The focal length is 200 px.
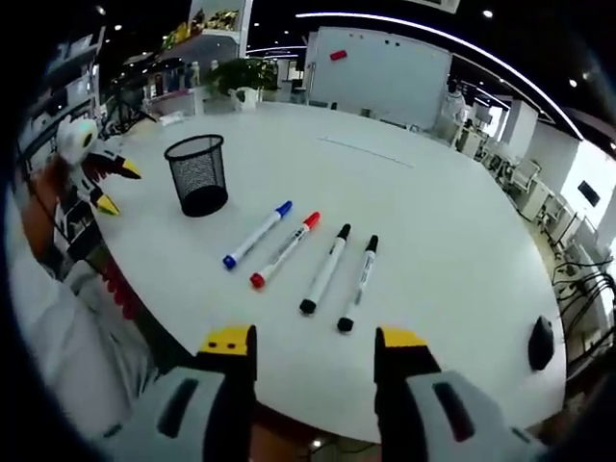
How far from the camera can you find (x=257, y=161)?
39.9 centimetres

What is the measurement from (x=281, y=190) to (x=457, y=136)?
225.7 centimetres

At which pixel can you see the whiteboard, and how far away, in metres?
(380, 64), 0.900 metres

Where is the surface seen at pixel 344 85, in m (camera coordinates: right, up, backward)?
(0.172, 0.979, -1.092)

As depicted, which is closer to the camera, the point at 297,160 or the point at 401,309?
the point at 401,309

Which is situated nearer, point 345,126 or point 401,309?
point 401,309

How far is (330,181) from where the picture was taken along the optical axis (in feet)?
1.193

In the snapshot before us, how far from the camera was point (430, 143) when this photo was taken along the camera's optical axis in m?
0.767

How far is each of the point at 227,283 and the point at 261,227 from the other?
80 millimetres

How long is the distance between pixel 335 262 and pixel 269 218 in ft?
0.328

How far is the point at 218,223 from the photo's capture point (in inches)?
9.93

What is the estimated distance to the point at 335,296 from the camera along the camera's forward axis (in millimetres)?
197

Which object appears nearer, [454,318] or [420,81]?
[454,318]

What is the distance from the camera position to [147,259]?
19.1cm

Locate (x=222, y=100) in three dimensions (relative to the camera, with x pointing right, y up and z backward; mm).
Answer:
(-549, 753, -892)

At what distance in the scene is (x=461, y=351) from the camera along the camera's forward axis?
150mm

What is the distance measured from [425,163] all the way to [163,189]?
0.688 meters

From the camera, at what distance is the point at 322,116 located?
799 millimetres
